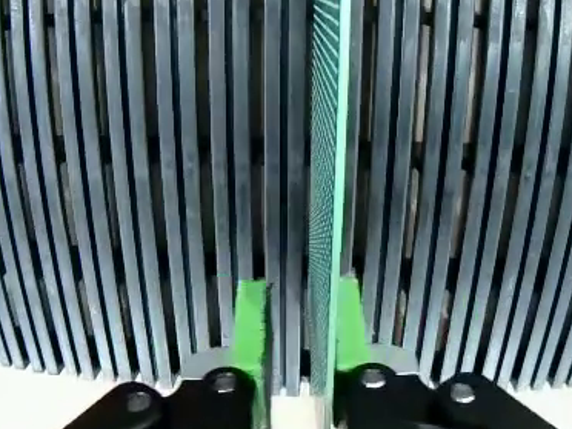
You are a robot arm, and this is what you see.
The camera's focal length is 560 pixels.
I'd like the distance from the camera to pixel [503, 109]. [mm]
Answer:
The depth is 154 millimeters.
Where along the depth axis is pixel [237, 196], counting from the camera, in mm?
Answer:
Depth: 168 millimeters.
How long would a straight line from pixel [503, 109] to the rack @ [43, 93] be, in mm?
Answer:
Around 139 millimeters, point to point.
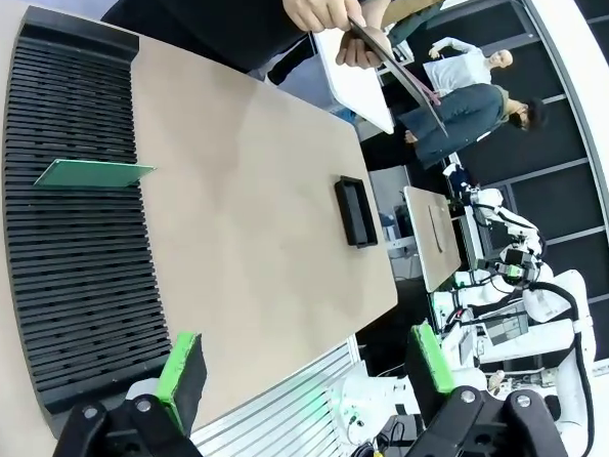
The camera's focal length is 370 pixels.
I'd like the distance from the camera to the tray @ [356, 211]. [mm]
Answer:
The depth is 999 millimeters.
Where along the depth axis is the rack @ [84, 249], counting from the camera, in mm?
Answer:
Depth: 351 millimeters.
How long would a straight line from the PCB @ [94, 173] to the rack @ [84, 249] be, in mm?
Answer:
Around 82 millimeters, point to point.
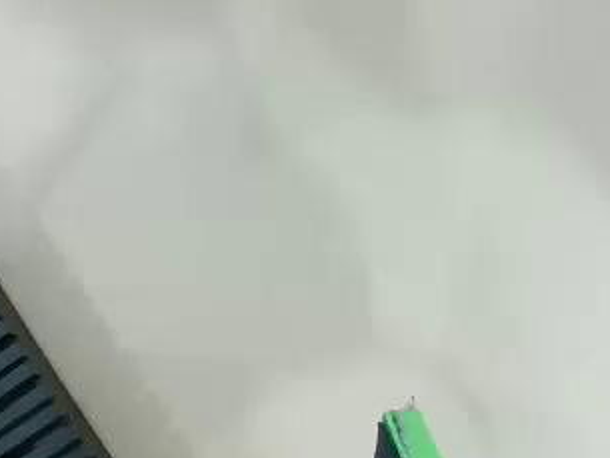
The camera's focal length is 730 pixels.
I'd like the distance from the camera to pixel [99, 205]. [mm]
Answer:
The depth is 244 millimeters.
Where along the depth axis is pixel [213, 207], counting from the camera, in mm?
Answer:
Depth: 247 millimeters.
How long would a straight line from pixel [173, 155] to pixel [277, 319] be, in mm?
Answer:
Around 67 millimeters, point to point.
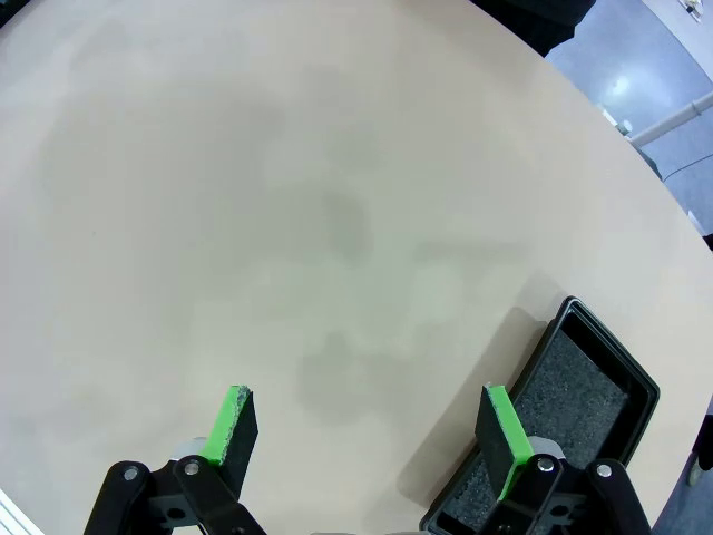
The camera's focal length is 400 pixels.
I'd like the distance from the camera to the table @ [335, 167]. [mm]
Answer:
The depth is 265 millimeters.
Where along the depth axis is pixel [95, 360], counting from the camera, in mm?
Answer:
Depth: 219 millimeters.
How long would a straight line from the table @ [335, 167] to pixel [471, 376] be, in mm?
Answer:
Around 170 millimeters, point to point.
